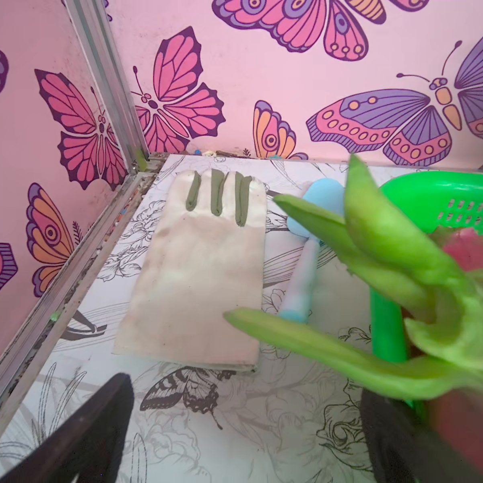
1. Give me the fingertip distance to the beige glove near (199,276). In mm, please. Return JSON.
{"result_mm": 195}
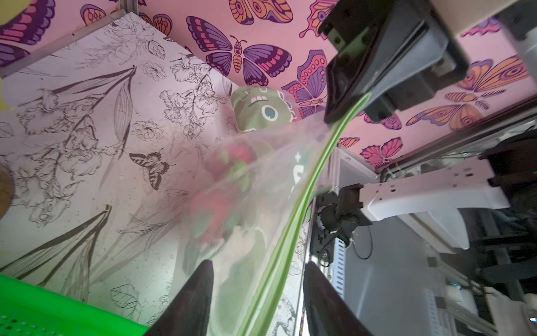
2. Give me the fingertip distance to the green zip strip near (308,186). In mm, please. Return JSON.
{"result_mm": 52}
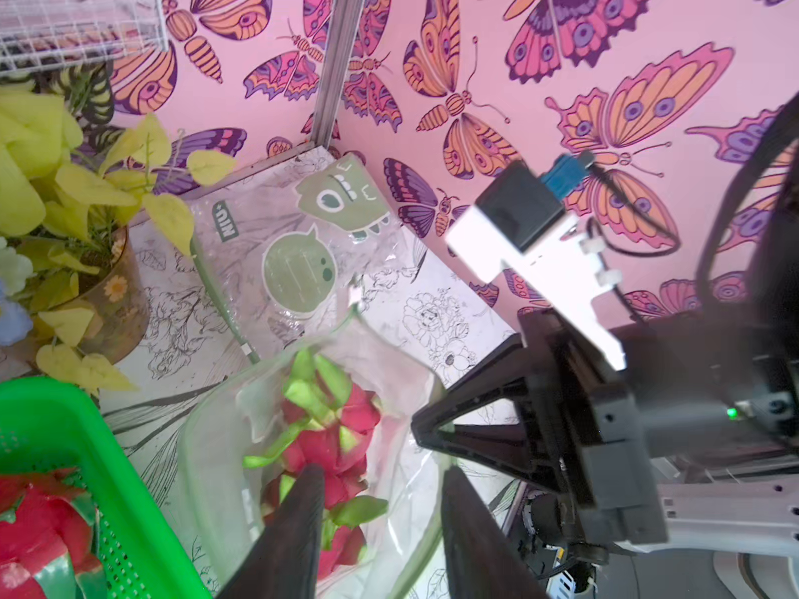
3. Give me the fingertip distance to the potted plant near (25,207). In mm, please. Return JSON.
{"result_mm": 337}
